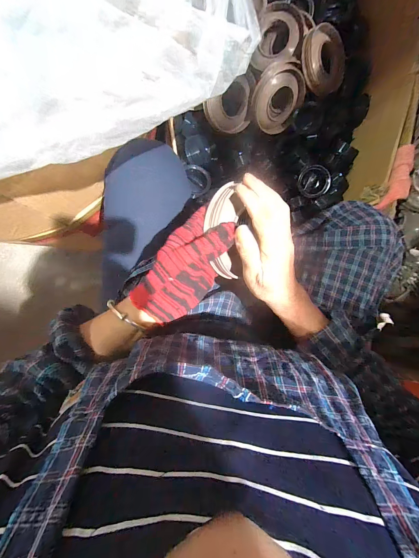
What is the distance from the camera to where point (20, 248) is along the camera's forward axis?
2.492 ft

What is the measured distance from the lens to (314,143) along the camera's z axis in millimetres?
591

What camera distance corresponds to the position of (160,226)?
36.2 centimetres

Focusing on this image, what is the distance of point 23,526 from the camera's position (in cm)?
12.1

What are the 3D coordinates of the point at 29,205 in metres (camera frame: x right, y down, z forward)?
(-0.237, -0.097, 0.328)

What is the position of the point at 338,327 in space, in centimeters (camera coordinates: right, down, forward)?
(16.2, 6.1, 31.3)

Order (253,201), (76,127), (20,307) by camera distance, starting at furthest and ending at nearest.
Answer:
(20,307) > (253,201) > (76,127)

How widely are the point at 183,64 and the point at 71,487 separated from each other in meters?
0.32

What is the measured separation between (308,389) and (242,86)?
0.60m

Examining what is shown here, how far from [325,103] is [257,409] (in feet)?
2.29

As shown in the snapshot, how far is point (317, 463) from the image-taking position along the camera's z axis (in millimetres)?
157

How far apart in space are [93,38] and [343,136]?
57.4 cm

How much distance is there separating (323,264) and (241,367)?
0.28 meters

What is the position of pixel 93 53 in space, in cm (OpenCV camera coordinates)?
(-9.5, -18.4, 20.4)

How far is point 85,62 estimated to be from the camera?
0.20 m

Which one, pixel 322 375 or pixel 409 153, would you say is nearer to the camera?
pixel 322 375

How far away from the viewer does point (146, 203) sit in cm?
35.6

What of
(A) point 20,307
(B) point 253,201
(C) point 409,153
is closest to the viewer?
(B) point 253,201

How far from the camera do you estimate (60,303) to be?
799 mm

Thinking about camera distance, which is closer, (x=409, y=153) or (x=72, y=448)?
(x=72, y=448)

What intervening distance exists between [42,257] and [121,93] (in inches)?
28.46

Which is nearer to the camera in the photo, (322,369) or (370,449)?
(370,449)

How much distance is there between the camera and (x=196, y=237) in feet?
0.96
